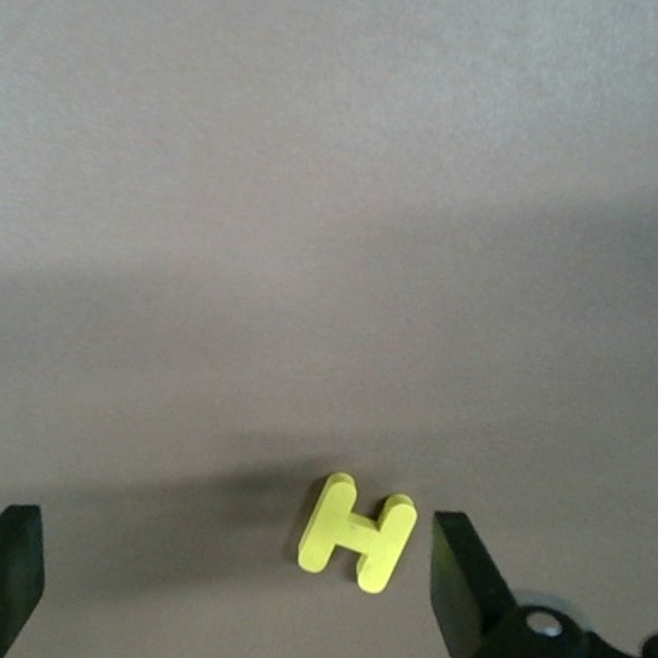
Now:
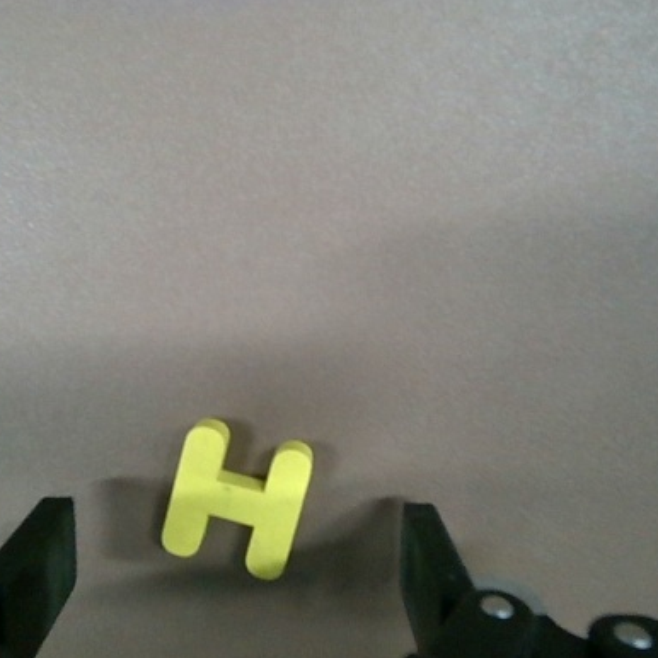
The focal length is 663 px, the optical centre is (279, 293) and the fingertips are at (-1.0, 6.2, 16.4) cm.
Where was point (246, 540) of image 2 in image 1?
[355, 562]
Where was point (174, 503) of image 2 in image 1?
[311, 533]
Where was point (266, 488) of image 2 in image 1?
[381, 528]
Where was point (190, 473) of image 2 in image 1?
[327, 513]
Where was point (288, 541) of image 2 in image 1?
[391, 567]
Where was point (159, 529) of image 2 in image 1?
[295, 549]
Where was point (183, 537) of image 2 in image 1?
[313, 559]
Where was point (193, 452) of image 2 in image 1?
[332, 499]
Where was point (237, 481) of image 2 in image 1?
[360, 521]
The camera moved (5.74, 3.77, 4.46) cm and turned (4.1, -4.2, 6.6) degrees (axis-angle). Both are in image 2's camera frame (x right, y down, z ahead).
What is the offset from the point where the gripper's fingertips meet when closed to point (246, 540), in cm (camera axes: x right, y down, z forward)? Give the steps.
Match in image 1: (355, 562)
Lens distortion: small
Without the rotation = (355, 562) rotated by (-4.1, 4.2, -6.6) degrees = (443, 609)
Disparity in x = 443 − 246 = 197 px
Pixels from centre = 443 − 279 = 164 px
Depth = (focal length × move right − pixels from centre × move ahead) / disparity = (663 × 5.74 − 164 × 4.46) / 197 = (3805.62 − 731.44) / 197 = 3074.18 / 197 = 15.6 cm
Right of the camera = (x − centre x) × depth / focal length = (246 − 279) × 15.6 / 663 = -0.8 cm
Down from the camera = (y − centre y) × depth / focal length = (540 − 293) × 15.6 / 663 = 5.8 cm
Offset = (right, down, depth) − fingertips = (-0.8, 5.8, 15.6) − (-1.0, 6.2, 16.4) = (0.2, -0.4, -0.8) cm
Between the fingers? yes
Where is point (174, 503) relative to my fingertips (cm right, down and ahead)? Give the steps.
Match in image 1: (311, 533)
Lens distortion: small
Without the rotation = (311, 533) rotated by (-4.1, 4.2, -6.6) degrees = (393, 582)
Disparity in x = 393 − 174 = 219 px
Pixels from centre = 393 − 279 = 114 px
Depth = (focal length × move right − pixels from centre × move ahead) / disparity = (663 × 5.74 − 114 × 4.46) / 219 = (3805.62 − 508.44) / 219 = 3297.18 / 219 = 15.1 cm
Right of the camera = (x − centre x) × depth / focal length = (174 − 279) × 15.1 / 663 = -2.4 cm
Down from the camera = (y − centre y) × depth / focal length = (503 − 293) × 15.1 / 663 = 4.8 cm
Offset = (right, down, depth) − fingertips = (-2.4, 4.8, 15.1) − (-1.0, 6.2, 16.4) = (-1.4, -1.4, -1.3) cm
Between the fingers? maybe
